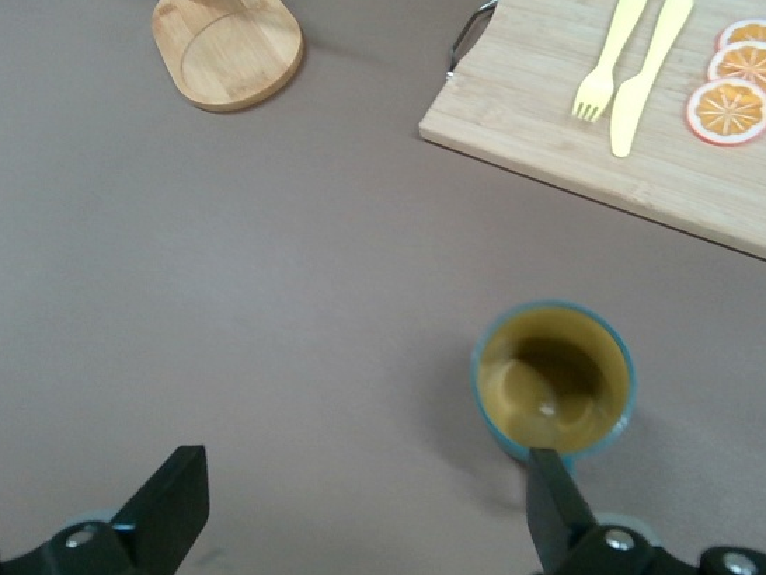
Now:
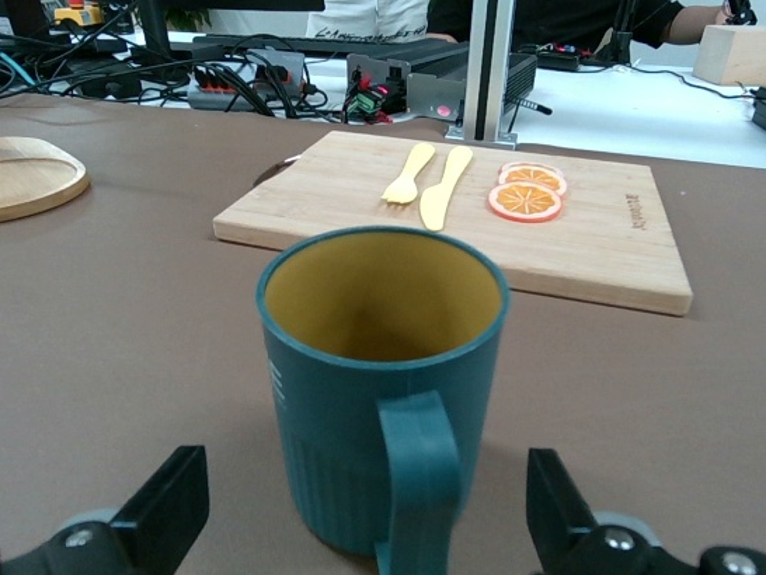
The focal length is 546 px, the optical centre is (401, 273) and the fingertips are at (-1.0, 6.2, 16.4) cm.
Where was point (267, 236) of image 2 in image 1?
[465, 146]
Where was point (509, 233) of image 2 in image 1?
[696, 164]
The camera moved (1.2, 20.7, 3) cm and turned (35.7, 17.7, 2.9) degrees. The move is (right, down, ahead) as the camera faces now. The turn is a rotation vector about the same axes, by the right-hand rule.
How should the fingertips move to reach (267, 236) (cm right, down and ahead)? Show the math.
Same point in image 1: (465, 146)
Lens distortion: small
With the camera's turn undone = (465, 146) rotated by (-35.7, -17.7, -2.9) degrees = (290, 505)
Shift in y = 505 - 236 = 269 px
Pixels from centre = 505 - 273 = 232 px
Depth = (focal length × move down - pixels from centre × move ahead) / shift = (546 × 20.7 - 232 × 3) / 269 = (11302.2 - 696) / 269 = 10606.2 / 269 = 39.4 cm
Right of the camera = (x - centre x) × depth / focal length = (267 - 401) × 39.4 / 546 = -9.7 cm
Down from the camera = (y - centre y) × depth / focal length = (236 - 273) × 39.4 / 546 = -2.7 cm
From the fingertips = (right, down, depth) - fingertips = (-9.7, -2.7, 39.4) - (-1.0, 6.2, 16.4) = (-8.7, -8.9, 23.0) cm
Would closing now pinch that exact spot? no
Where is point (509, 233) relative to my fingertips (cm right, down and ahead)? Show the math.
Same point in image 1: (696, 164)
Lens distortion: small
With the camera's turn undone = (696, 164) rotated by (-35.7, -17.7, -2.9) degrees = (515, 505)
Shift in y = 505 - 233 = 272 px
Pixels from centre = 505 - 273 = 232 px
Depth = (focal length × move down - pixels from centre × move ahead) / shift = (546 × 20.7 - 232 × 3) / 272 = (11302.2 - 696) / 272 = 10606.2 / 272 = 39.0 cm
Right of the camera = (x - centre x) × depth / focal length = (509 - 401) × 39.0 / 546 = 7.7 cm
Down from the camera = (y - centre y) × depth / focal length = (233 - 273) × 39.0 / 546 = -2.9 cm
From the fingertips = (right, down, depth) - fingertips = (7.7, -2.9, 39.0) - (-1.0, 6.2, 16.4) = (8.7, -9.1, 22.6) cm
Would closing now pinch that exact spot? no
